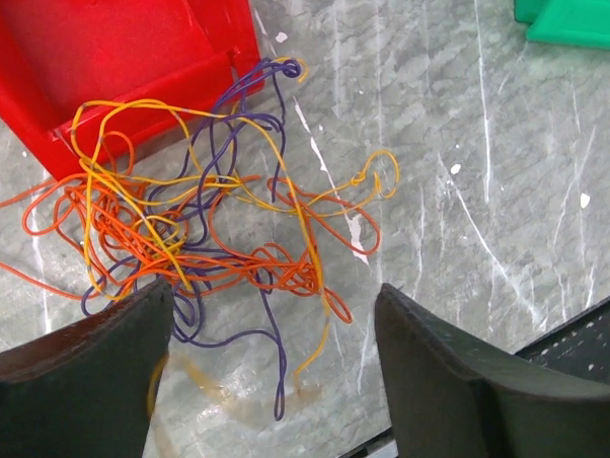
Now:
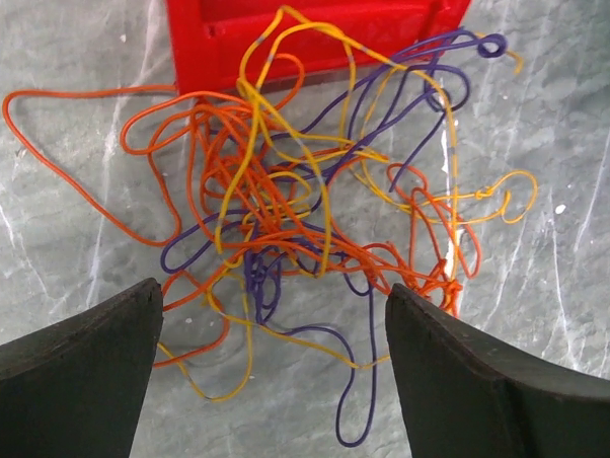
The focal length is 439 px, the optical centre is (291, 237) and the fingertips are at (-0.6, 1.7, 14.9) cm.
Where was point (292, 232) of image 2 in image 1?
[163, 261]
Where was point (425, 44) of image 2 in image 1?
[236, 85]
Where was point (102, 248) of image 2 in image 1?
[50, 311]
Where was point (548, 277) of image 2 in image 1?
[467, 232]
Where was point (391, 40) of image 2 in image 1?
[206, 91]
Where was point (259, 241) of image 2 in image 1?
[136, 275]
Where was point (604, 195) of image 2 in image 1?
[498, 143]
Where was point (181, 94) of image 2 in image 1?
[58, 183]
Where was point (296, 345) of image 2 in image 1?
[233, 351]
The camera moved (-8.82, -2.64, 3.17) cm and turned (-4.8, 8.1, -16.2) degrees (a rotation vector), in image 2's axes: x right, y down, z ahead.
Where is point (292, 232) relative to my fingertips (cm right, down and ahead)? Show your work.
In image 1: (163, 261)
Lens distortion: small
Corrected for the turn = (163, 261) rotated by (4.8, -8.1, 16.2) degrees = (96, 177)
Parallax in x = 96 - 292 = -196 px
Pixels from centre = 96 - 291 = -195 px
Depth = (focal length × move right - pixels from centre × move ahead) / parallax = (439 × (-8.82) - (-195) × 3.17) / (-196) = (-3871.98 - (-618.15)) / (-196) = -3253.83 / (-196) = 16.6 cm
Right of the camera = (x - centre x) × depth / focal length = (292 - 291) × 16.6 / 439 = 0.0 cm
Down from the camera = (y - centre y) × depth / focal length = (232 - 237) × 16.6 / 439 = -0.2 cm
From the fingertips = (right, down, depth) - fingertips = (0.0, -0.2, 16.6) - (-0.6, 1.7, 14.9) = (0.6, -1.9, 1.7) cm
If I closed now, would that point be between the fingertips? no
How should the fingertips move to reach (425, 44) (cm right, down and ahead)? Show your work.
In image 1: (236, 85)
Lens distortion: small
Corrected for the turn = (236, 85) rotated by (4.8, -8.1, 16.2) degrees = (222, 20)
Parallax in x = 222 - 425 = -203 px
Pixels from centre = 222 - 291 = -69 px
Depth = (focal length × move right - pixels from centre × move ahead) / parallax = (439 × (-8.82) - (-69) × 3.17) / (-203) = (-3871.98 - (-218.73)) / (-203) = -3653.25 / (-203) = 18.0 cm
Right of the camera = (x - centre x) × depth / focal length = (425 - 291) × 18.0 / 439 = 5.5 cm
Down from the camera = (y - centre y) × depth / focal length = (44 - 237) × 18.0 / 439 = -7.9 cm
From the fingertips = (right, down, depth) - fingertips = (5.5, -7.9, 18.0) - (-0.6, 1.7, 14.9) = (6.1, -9.6, 3.1) cm
If I closed now, would that point be between the fingertips? no
